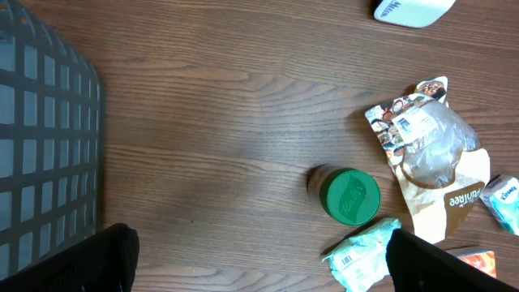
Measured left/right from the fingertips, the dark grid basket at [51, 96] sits 17.5 cm left.
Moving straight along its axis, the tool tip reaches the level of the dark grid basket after 14.3 cm.
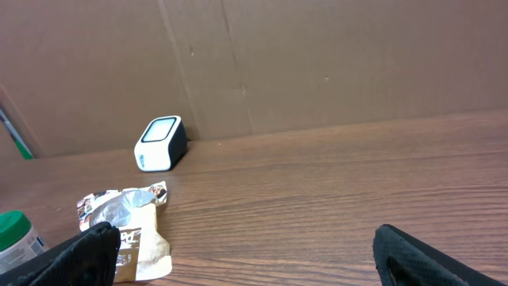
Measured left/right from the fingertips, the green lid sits 32.2 cm left.
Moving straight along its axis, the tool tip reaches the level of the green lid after 19.5 cm.
